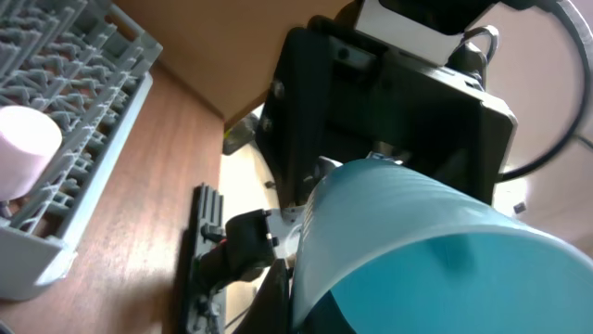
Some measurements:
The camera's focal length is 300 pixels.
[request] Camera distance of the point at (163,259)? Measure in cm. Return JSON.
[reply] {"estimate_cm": 47.1}
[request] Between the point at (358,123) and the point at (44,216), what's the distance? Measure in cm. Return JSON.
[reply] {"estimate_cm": 40.3}
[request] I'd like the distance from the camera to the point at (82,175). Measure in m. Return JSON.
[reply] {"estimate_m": 0.421}
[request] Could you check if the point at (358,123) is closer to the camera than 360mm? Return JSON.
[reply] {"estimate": true}
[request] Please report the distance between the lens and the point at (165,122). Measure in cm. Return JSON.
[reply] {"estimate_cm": 66.5}
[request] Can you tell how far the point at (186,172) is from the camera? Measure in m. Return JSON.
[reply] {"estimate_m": 0.630}
